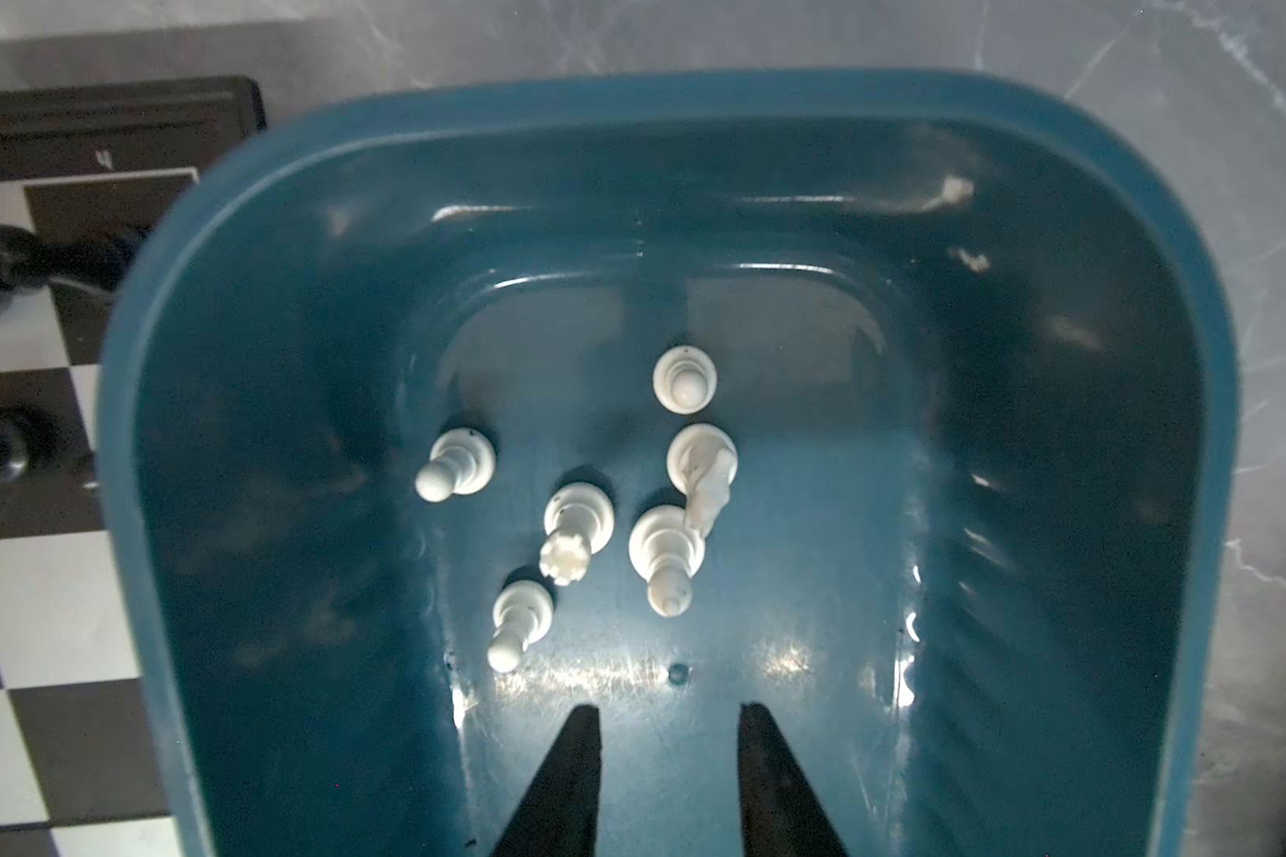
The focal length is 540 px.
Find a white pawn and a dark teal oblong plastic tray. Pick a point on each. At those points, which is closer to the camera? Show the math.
White pawn: pixel (459, 469), depth ~ 12.5 cm
Dark teal oblong plastic tray: pixel (932, 612), depth ~ 14.7 cm
Comparison: 12.5 < 14.7
Closer: white pawn
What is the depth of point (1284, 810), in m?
0.17
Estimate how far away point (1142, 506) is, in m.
0.09
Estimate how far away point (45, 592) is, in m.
0.13
